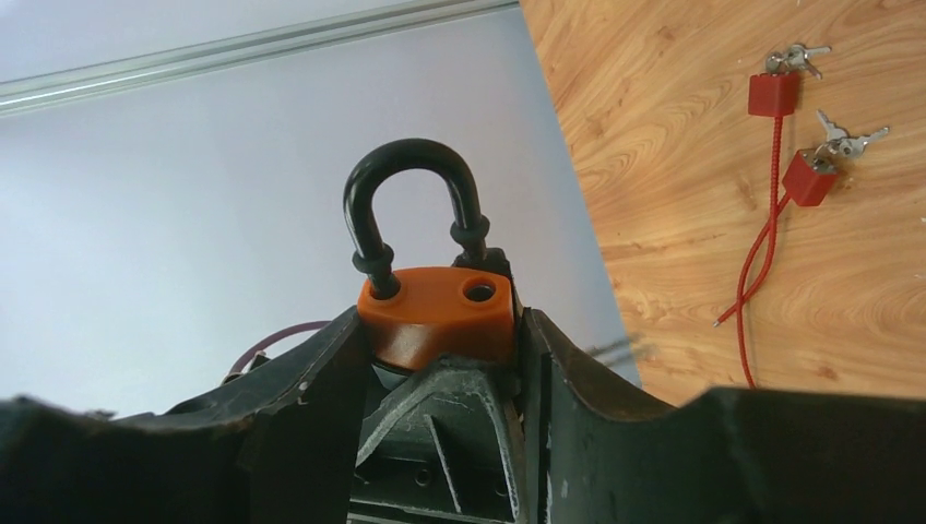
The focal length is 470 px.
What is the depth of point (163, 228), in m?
0.705
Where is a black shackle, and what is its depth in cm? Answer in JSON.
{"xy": [413, 153], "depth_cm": 11.1}
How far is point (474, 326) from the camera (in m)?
0.123
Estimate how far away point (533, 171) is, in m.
0.800
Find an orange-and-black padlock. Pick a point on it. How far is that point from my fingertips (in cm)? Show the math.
Where the fingertips would meet: pixel (439, 316), depth ≈ 14.9 cm
Orange-and-black padlock: pixel (432, 310), depth ≈ 12.5 cm
Forward = object depth - fingertip depth = 12.5 - 14.9 = -2.4 cm
Right of the fingertips ≈ -0.1 cm
Down from the fingertips ≈ -0.4 cm
Distance = √(forward² + right² + down²) = √((-2.4)² + (-0.1)² + (-0.4)²) = 2.4 cm
